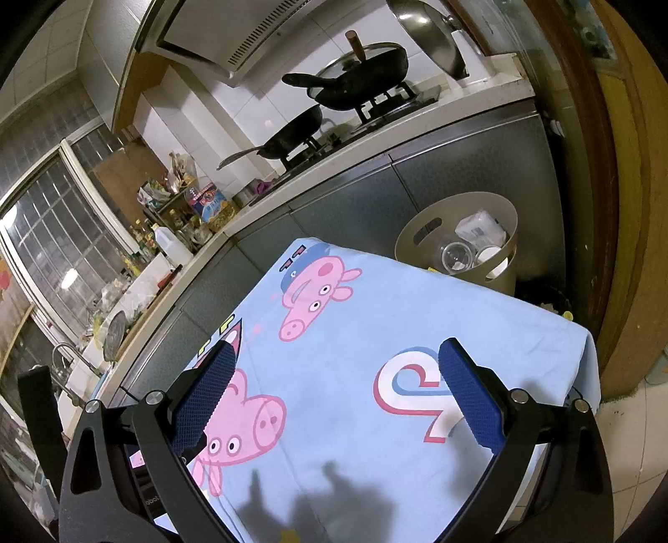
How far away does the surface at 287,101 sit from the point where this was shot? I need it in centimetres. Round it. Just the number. 102
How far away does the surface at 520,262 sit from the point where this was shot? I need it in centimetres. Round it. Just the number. 57
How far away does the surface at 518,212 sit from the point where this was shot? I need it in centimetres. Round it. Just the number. 48
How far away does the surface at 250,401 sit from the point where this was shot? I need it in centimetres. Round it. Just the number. 32
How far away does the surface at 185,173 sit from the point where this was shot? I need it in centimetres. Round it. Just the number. 120
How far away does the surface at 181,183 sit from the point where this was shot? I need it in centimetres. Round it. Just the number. 120
